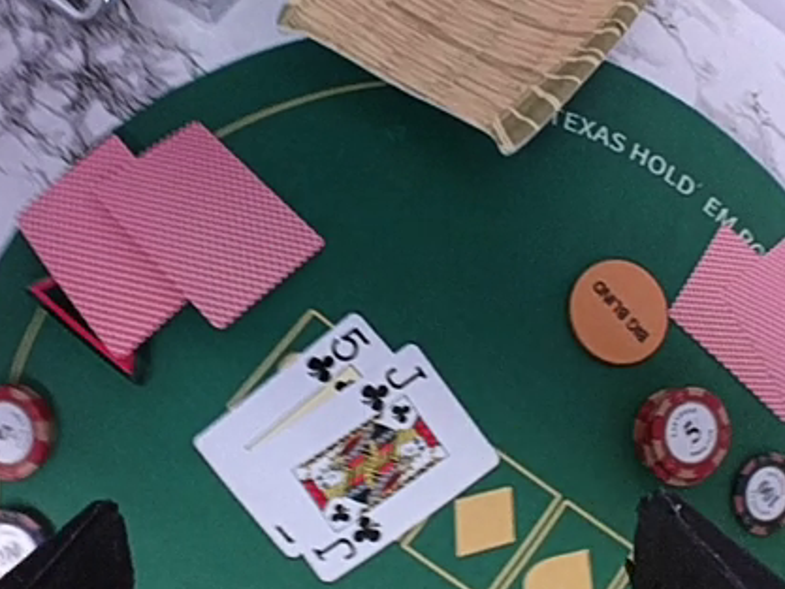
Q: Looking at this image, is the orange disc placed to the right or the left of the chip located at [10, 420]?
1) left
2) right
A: 2
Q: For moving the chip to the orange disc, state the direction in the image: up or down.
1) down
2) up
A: 2
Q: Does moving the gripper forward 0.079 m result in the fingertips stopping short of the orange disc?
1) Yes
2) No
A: 1
